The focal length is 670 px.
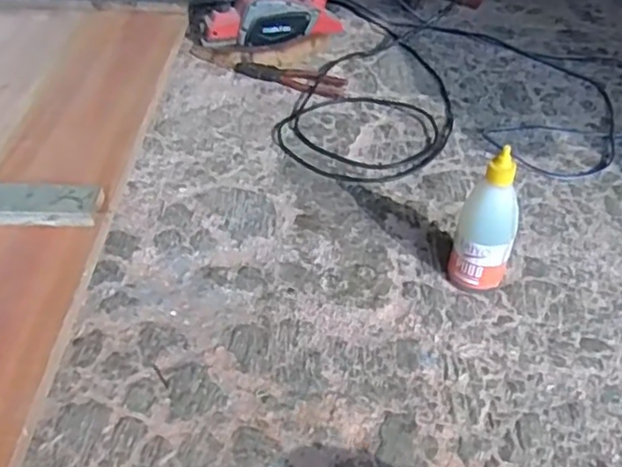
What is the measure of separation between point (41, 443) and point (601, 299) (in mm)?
641

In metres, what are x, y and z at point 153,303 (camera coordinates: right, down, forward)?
(-0.186, 0.083, 0.788)

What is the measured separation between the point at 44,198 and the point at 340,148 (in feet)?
1.50

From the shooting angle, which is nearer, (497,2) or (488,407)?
(488,407)

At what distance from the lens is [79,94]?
40.60 inches

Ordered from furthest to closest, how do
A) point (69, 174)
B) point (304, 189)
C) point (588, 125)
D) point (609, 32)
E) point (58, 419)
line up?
point (609, 32) → point (588, 125) → point (304, 189) → point (69, 174) → point (58, 419)

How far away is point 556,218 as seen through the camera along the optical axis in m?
0.92

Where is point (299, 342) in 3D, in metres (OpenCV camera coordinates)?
(-0.013, 0.121, 0.742)

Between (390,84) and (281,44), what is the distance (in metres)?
0.22

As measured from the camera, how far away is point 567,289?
2.674 ft

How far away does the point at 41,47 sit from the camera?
1.15 metres

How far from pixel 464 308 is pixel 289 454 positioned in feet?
0.93

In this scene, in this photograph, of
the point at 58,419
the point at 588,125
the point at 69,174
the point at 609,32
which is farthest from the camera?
the point at 609,32

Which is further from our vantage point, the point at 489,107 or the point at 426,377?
the point at 489,107

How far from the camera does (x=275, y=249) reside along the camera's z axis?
0.86 metres

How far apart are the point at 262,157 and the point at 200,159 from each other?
0.10 m

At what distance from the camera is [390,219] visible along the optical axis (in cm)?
91.3

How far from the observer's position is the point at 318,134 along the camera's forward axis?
107.9cm

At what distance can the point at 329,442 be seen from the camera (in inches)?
25.58

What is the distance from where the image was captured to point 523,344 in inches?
29.66

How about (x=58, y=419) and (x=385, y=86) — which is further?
(x=385, y=86)

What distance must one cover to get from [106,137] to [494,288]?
567mm

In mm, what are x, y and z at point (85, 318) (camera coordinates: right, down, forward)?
(-257, 97, 760)
